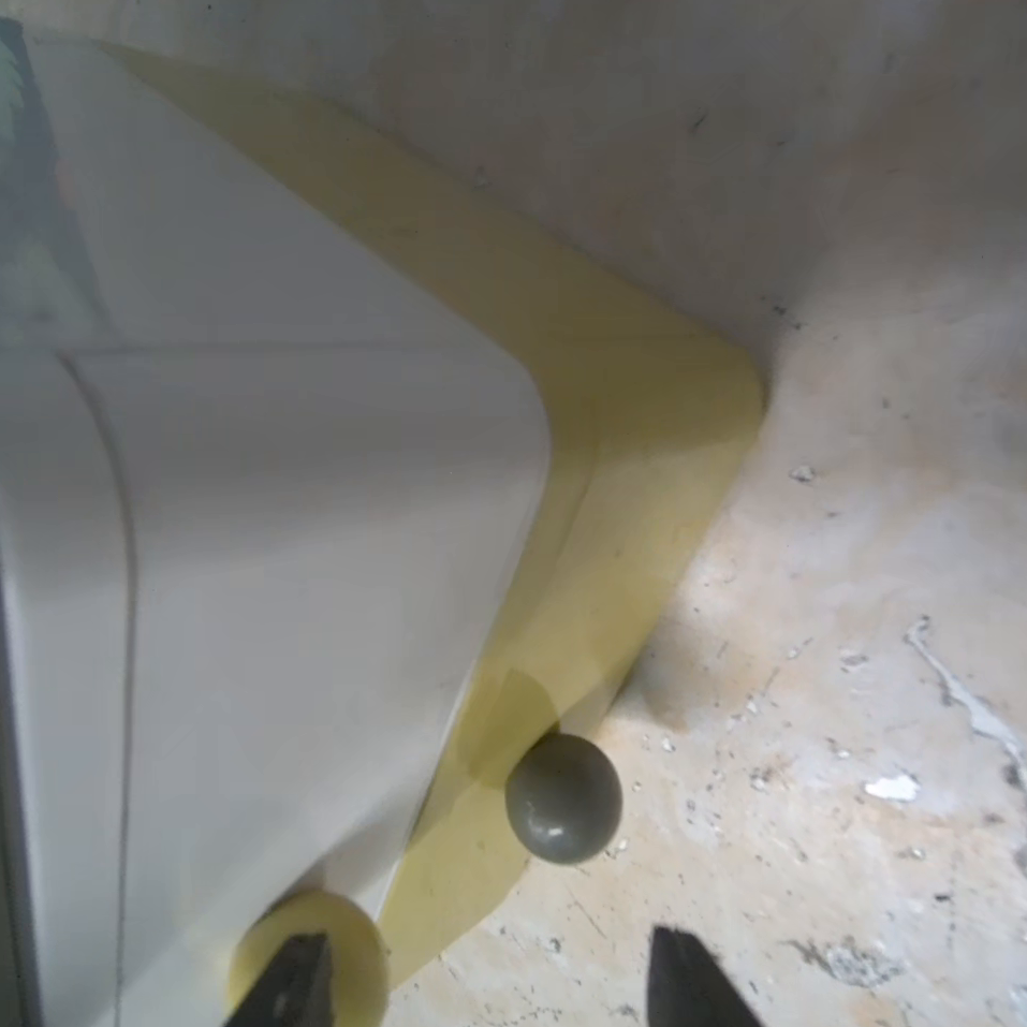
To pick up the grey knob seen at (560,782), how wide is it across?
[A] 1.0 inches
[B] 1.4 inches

[A] 1.0 inches

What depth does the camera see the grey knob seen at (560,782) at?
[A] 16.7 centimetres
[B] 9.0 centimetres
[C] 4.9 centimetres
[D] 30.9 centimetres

[A] 16.7 centimetres

